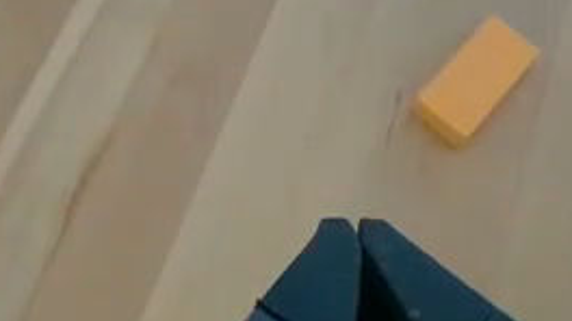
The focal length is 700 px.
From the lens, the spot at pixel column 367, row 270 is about 0.088 meters away.
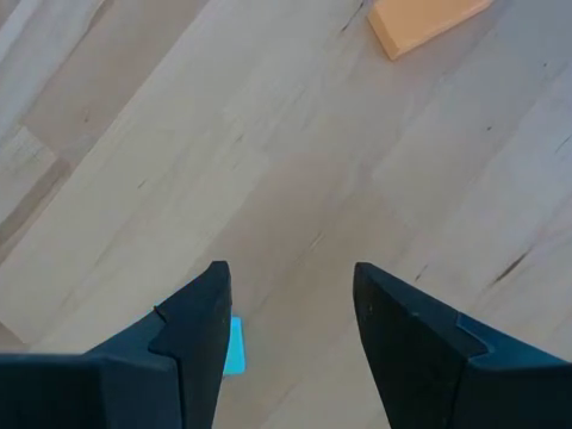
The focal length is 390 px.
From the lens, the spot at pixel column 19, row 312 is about 0.223 meters away.
